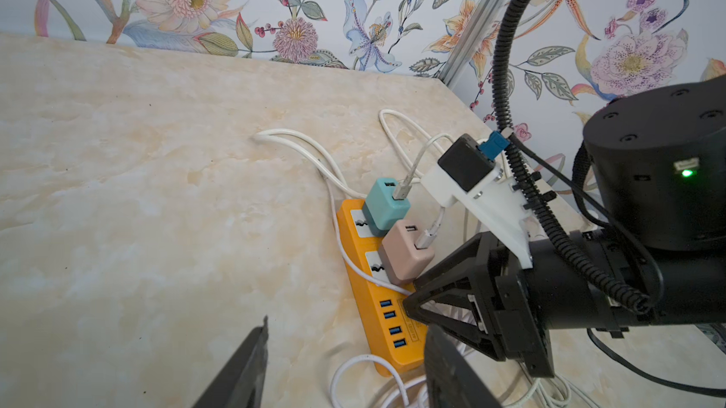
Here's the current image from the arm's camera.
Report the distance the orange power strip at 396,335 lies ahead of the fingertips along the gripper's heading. 3.6 inches in the pointing direction.
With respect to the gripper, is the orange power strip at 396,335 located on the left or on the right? It's right for the orange power strip at 396,335.
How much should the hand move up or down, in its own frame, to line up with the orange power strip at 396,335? It's 4.8 inches down in the gripper's frame.
